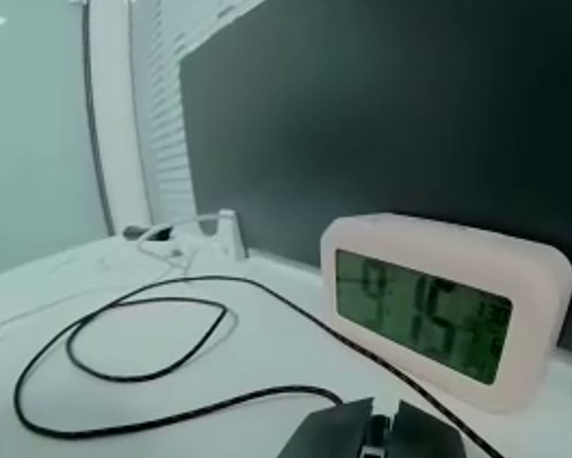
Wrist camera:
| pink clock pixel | 443,313 |
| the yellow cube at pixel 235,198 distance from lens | can't see any yellow cube |
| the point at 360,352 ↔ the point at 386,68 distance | 177mm |
